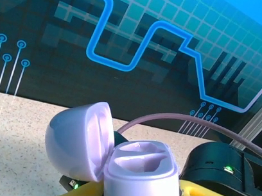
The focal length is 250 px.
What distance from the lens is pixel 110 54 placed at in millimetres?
600

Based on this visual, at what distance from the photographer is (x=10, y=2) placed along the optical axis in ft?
1.58

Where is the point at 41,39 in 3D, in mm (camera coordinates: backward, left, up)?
(-535, 188, 124)

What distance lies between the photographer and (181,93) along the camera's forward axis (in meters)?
0.73

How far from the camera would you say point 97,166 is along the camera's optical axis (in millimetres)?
71

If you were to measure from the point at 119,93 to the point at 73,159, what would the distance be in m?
0.60

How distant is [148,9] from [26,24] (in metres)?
0.26

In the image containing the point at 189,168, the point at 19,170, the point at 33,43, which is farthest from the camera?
the point at 33,43

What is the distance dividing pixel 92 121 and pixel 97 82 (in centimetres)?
56.2

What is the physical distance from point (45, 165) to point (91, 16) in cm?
31.6

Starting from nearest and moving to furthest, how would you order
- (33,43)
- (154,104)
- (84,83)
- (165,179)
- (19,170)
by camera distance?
1. (165,179)
2. (19,170)
3. (33,43)
4. (84,83)
5. (154,104)

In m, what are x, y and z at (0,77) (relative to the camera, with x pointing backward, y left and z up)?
(-0.555, 0.285, 0.044)

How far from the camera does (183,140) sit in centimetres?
79.7

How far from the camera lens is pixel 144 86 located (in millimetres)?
679

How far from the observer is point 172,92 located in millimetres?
720

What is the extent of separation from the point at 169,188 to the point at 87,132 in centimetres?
2.7

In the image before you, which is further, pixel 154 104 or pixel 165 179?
pixel 154 104

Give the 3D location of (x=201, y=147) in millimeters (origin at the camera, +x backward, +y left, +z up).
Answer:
(-215, -62, -44)

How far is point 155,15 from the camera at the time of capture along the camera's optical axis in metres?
0.58

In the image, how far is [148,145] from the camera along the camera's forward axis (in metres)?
0.08

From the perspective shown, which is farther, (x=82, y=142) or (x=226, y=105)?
(x=226, y=105)

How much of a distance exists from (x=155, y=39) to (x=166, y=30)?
34mm
